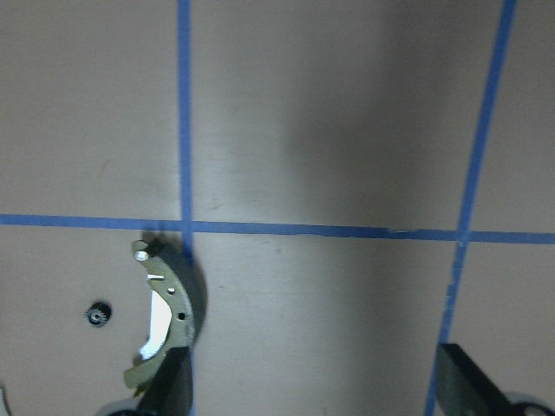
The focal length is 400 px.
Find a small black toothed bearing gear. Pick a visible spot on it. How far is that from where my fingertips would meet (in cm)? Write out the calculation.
Where the fingertips would meet: at (310, 353), depth ≈ 16.0 cm
Small black toothed bearing gear: at (99, 314), depth ≈ 36.9 cm
Forward = object depth - fingertip depth = 36.9 - 16.0 = 20.9 cm
Right of the fingertips ≈ -17.9 cm
Down from the fingertips ≈ 4.0 cm
Distance = √(forward² + right² + down²) = √(20.9² + (-17.9)² + 4.0²) = 27.8 cm
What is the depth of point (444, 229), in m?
0.341
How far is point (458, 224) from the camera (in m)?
0.339
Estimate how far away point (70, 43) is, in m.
0.313
